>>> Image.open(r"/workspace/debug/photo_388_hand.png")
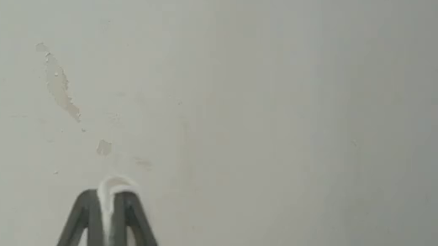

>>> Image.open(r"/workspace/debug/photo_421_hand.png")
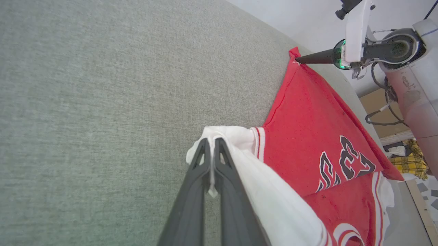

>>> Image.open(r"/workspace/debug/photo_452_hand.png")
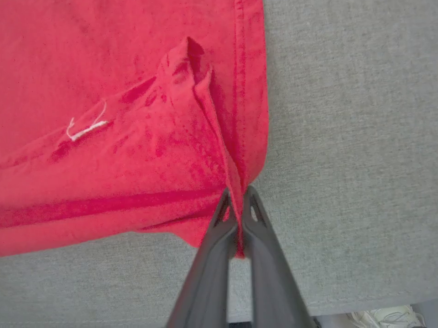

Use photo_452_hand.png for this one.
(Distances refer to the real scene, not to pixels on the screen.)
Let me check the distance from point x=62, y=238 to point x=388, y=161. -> 8.4 inches
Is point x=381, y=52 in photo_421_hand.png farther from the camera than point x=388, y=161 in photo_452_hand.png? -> yes
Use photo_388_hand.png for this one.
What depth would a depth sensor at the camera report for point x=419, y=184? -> 22.6 inches
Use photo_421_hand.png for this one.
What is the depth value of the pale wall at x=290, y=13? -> 20.1 inches
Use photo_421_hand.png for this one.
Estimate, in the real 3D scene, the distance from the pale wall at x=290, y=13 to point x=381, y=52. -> 14.2 inches
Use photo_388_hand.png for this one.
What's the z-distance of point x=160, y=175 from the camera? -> 17.7 inches
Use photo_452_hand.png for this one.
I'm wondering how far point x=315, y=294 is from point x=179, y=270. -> 3.5 inches
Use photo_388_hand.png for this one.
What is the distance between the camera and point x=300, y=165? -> 20.3 inches
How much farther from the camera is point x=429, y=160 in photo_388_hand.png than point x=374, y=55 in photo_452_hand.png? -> 18.0 inches
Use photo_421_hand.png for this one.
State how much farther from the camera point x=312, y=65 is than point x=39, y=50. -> 9.6 inches
